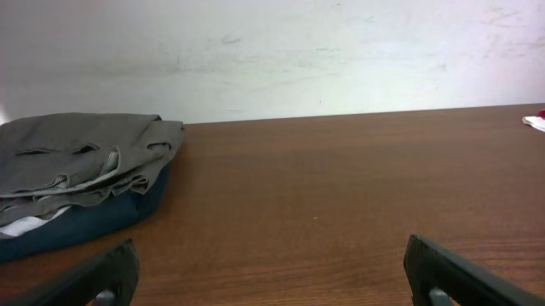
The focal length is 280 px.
How far am I from the black garment at 83,223, measured at the fingertips, in m? Roughly is fine.
About 0.29 metres.

